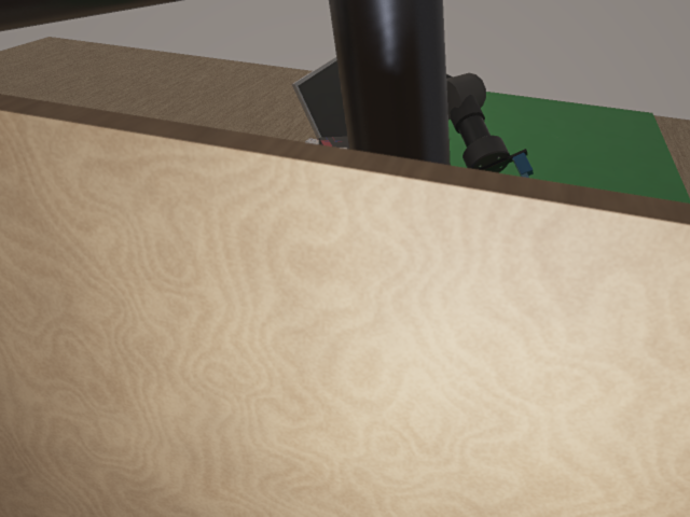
- Between the spot at pixel (341,115) and the spot at pixel (174,364), which is at greater depth?
- The spot at pixel (341,115)
- is the spot at pixel (512,143) more distant from the lens than the spot at pixel (473,161)
- Yes
- What's the depth to the spot at pixel (322,128)?
- 1.44 metres
